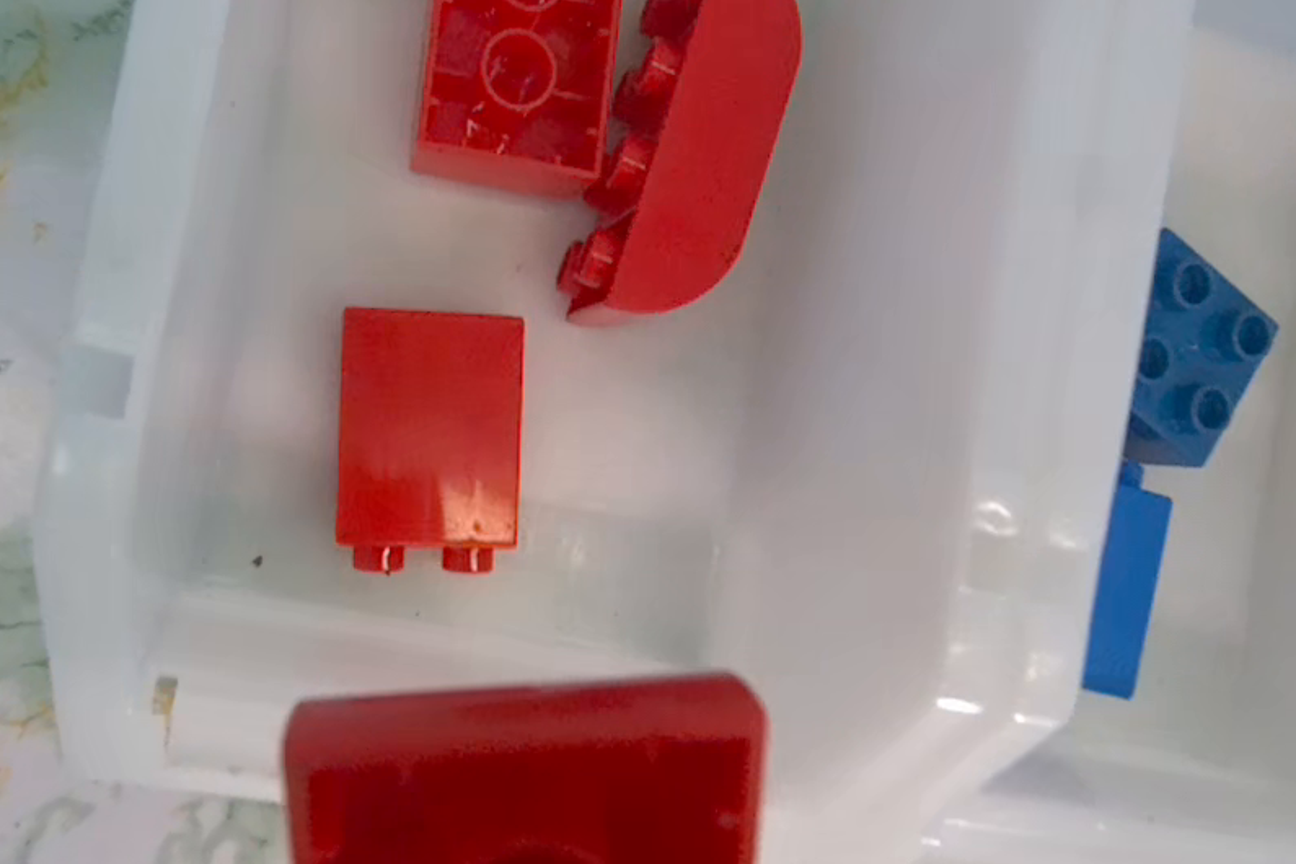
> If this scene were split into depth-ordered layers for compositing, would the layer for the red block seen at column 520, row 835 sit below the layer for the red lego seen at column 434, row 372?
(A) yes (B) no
B
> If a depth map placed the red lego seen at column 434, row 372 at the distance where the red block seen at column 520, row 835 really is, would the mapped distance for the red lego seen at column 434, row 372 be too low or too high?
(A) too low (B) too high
A
